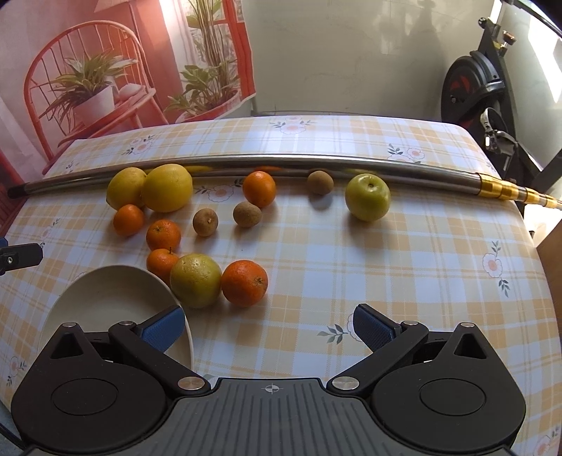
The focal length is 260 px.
Query: If the photo were rotated 180 degrees, which side of the steel tube would the yellow-green citrus be on, left or right?
Result: right
Query: To push the green apple off the farther of the photo's left and right edges, which side of it do I poke, left or right?
Result: right
Query: A person facing the same way as the camera: which side of the orange mandarin at (244, 283) is the green apple on for them, left or right?
Result: right
Query: One person says the steel tube is left of the yellow-green citrus in the camera view; another says right. Which word did the correct person use: left or right?
Result: right
Query: If the robot shifts sideways to the camera's right, does it go toward or away from the cream plate at (105, 298)?
Result: away from
Query: Hit the cream plate at (105, 298) sideways toward the nearest side edge of the frame. Which way is that, left or right?
Result: left
